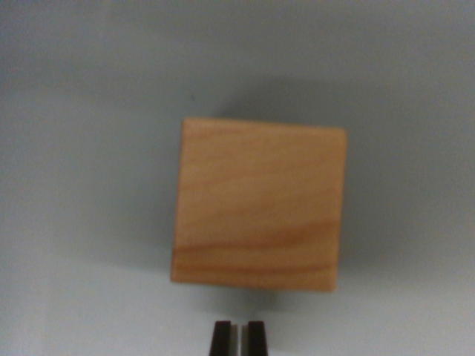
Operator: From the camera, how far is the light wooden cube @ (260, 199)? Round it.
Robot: about 12 cm
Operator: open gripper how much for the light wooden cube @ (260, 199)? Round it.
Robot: about 4 cm
